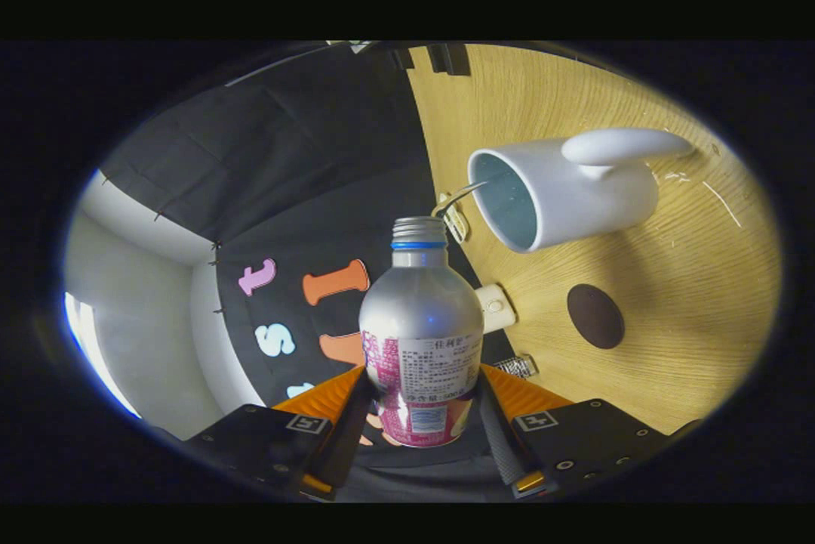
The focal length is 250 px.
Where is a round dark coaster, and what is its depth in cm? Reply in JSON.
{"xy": [594, 312], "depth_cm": 17.5}
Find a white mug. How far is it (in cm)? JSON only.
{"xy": [567, 191], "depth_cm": 7.5}
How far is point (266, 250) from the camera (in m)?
0.993
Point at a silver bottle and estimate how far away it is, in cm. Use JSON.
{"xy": [419, 319], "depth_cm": 9.9}
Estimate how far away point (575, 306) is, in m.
0.205
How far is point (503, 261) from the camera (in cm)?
37.0
